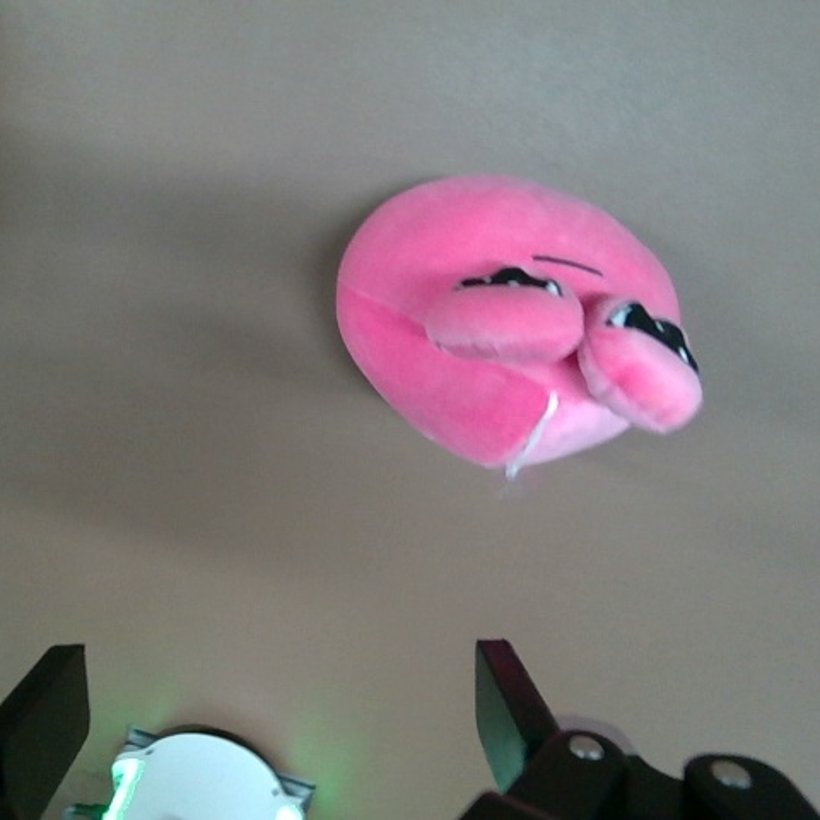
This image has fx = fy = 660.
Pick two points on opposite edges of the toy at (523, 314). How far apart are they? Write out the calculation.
Physical size ≈ 16.6 cm
Edges: (356, 361), (667, 274)
Size in the image = √((667 − 356)² + (361 − 274)²) = 323 px
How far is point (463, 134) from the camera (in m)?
0.40
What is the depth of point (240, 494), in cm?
51.5
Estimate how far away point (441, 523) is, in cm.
49.7
